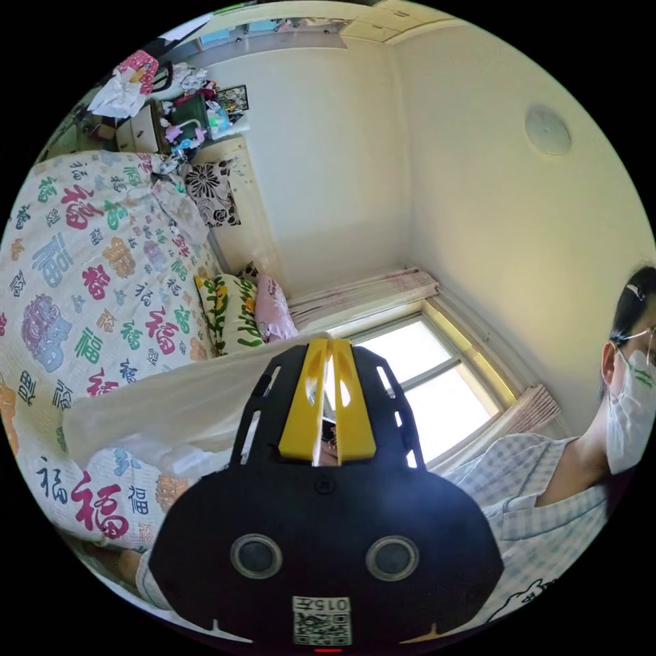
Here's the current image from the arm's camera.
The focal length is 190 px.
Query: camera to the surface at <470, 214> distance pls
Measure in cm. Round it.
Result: I'd say 116 cm.
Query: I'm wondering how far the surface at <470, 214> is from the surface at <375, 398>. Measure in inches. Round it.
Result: approx 74 in
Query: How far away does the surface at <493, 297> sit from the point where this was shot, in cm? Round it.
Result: It's roughly 128 cm from the lens.
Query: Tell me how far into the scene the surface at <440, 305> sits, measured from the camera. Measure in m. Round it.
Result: About 1.81 m from the camera.
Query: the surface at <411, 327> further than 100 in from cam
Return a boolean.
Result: false
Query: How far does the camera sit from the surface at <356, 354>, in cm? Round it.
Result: Roughly 11 cm.
